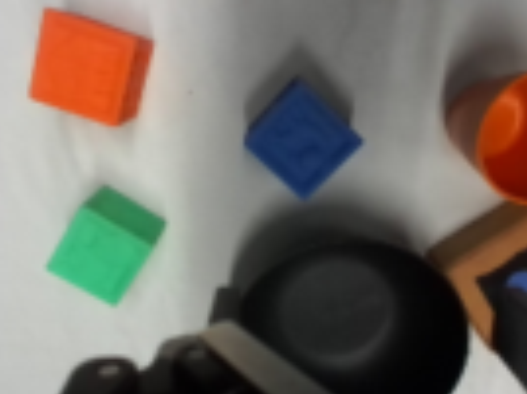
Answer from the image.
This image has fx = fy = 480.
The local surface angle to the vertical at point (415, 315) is 36°.
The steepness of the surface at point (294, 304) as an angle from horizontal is 3°.
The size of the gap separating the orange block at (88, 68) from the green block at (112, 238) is 5.4 cm.
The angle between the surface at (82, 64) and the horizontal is 2°.
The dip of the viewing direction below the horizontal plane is 76°.
